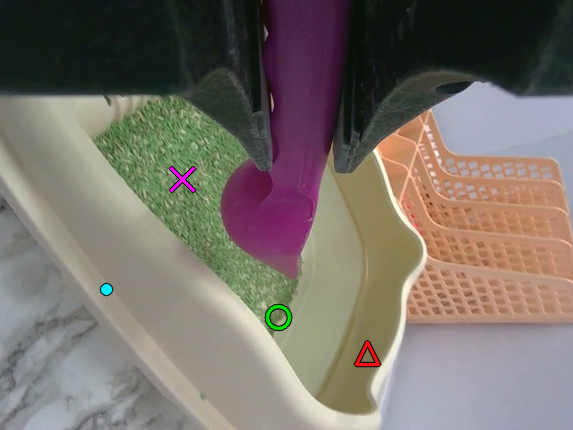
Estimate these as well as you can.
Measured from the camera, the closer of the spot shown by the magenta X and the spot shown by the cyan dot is the spot shown by the cyan dot.
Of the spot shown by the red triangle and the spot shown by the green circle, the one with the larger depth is the spot shown by the green circle.
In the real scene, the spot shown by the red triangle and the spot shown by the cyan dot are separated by 22cm, point to point.
